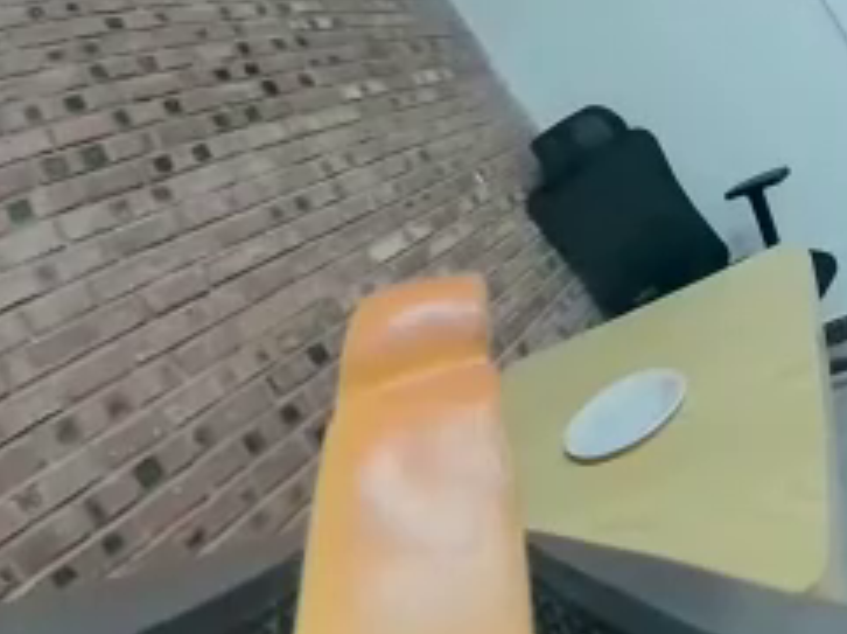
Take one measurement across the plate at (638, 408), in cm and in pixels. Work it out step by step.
Actual span ≈ 15.0 cm
Edge pixels: (565, 443), (684, 384)
Apparent span = √((684 - 565)² + (443 - 384)²) = 133 px
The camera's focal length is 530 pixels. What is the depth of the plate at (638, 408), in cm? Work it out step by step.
Depth = focal length · actual span / apparent span = 530 · 15.0 / 133 = 59.8 cm
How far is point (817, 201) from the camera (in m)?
1.496
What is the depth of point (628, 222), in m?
1.648
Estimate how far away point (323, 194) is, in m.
1.190
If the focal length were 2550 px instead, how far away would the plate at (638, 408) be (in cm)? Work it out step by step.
Depth = focal length · actual span / apparent span = 2550 · 15.0 / 133 = 287.6 cm
